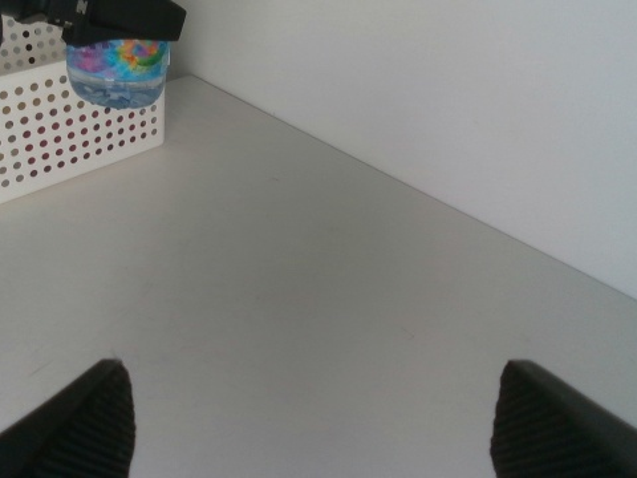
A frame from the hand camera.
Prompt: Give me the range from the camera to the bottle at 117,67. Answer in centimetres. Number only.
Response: 36.9

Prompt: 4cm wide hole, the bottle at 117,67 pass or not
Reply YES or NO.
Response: NO

